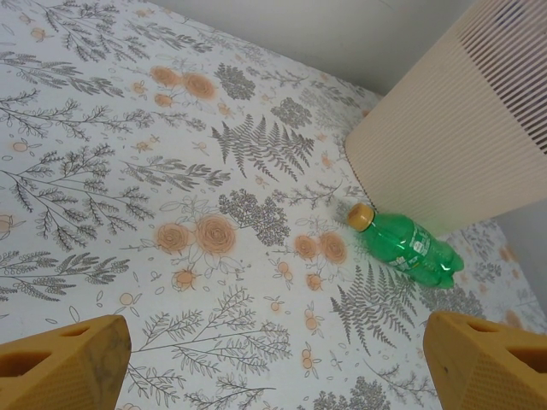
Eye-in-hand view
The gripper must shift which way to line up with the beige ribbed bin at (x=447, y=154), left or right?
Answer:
right
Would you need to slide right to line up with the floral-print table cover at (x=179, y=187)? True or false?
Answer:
false
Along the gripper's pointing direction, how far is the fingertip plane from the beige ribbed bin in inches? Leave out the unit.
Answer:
11.6
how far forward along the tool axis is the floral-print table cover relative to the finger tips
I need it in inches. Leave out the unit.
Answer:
9.1
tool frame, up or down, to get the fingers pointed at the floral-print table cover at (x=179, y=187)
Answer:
down
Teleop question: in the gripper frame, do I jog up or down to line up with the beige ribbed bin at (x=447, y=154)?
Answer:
down
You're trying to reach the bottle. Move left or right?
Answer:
right
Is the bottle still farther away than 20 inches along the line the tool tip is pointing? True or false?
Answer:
false
